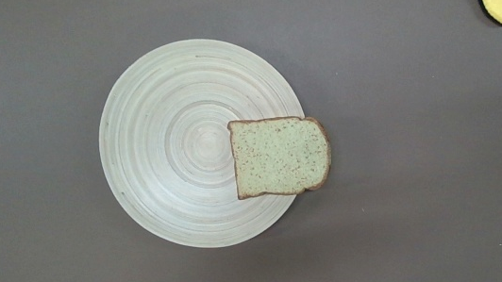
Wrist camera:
Q: To push the plate at <166, 157> off the nearer of the photo's left and right edges, which side of it do I poke, right or left?
A: right
Q: Where would you grab the plate at <166, 157>, its left or right side, to pull it out toward the nearest side edge of the image?
A: left
